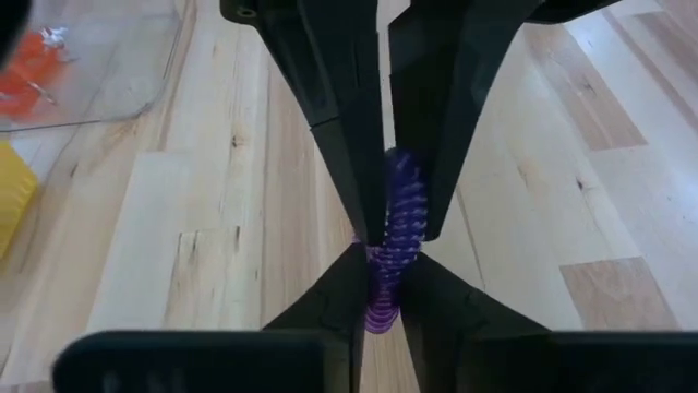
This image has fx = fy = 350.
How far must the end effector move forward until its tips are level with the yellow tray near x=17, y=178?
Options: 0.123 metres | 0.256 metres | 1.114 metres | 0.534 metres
0.123 metres
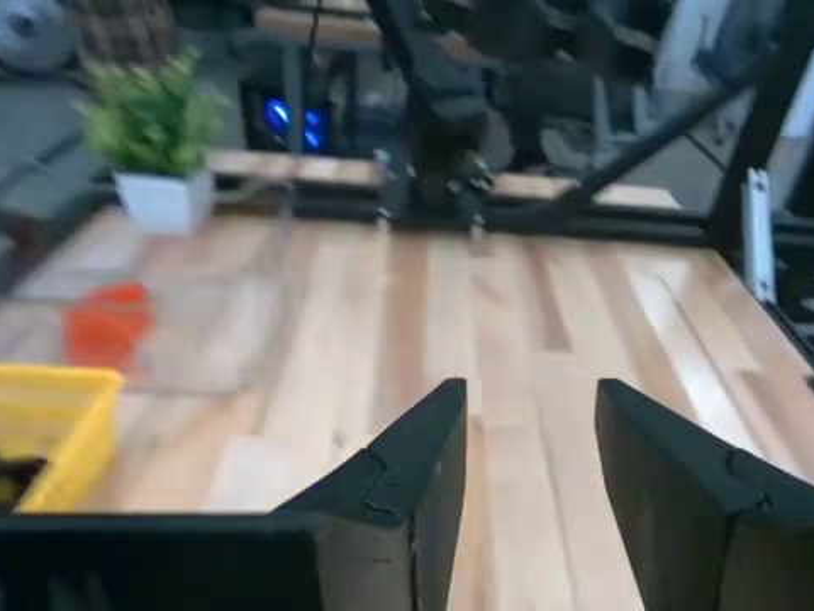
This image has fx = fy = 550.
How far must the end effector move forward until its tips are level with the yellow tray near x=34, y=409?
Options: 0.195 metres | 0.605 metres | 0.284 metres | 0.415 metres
0.195 metres
